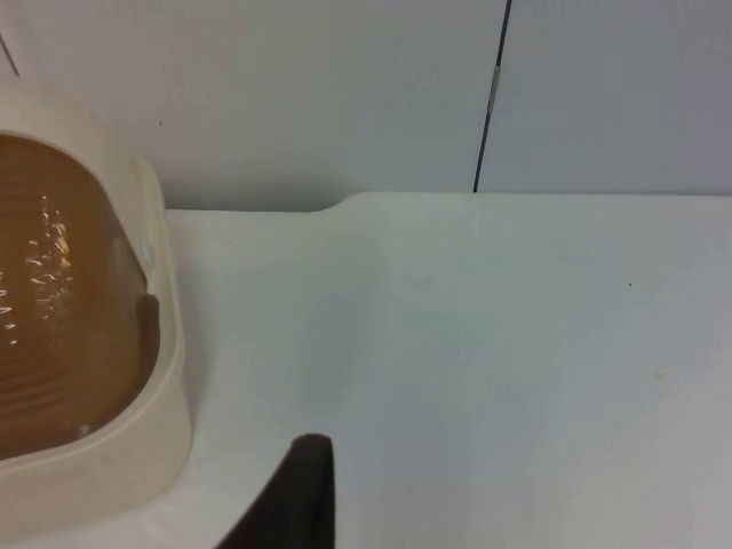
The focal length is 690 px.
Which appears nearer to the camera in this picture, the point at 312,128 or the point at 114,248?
the point at 114,248

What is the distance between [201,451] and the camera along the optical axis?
53.5 cm

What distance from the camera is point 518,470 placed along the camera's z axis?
20.58 inches

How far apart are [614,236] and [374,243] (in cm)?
23.3

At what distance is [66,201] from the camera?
1.279ft

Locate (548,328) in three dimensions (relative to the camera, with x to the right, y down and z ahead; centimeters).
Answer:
(16.0, 3.0, 60.8)

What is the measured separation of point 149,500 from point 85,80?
35.8 cm

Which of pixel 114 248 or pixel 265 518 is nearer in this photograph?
pixel 265 518

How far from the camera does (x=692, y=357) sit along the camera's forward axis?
588 millimetres

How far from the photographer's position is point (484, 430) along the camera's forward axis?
544mm

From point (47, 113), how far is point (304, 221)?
1.079ft

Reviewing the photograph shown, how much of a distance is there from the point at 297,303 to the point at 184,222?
0.160 m

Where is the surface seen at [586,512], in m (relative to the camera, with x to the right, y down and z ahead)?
(0.158, 0.156, 0.502)

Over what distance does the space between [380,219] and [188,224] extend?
19.1cm

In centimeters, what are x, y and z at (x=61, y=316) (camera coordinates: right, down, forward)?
(-16.6, 1.2, 38.6)

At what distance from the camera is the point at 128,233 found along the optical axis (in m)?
0.437

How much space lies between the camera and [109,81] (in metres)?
0.608

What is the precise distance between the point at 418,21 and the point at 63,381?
37.1cm

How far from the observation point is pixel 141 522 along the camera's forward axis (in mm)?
500

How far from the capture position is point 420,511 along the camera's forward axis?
19.78 inches

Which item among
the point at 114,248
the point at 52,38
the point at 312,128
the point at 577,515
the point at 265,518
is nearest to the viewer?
the point at 265,518

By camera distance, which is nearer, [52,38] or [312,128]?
[52,38]

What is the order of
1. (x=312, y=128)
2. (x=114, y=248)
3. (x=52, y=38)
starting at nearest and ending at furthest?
(x=114, y=248)
(x=52, y=38)
(x=312, y=128)
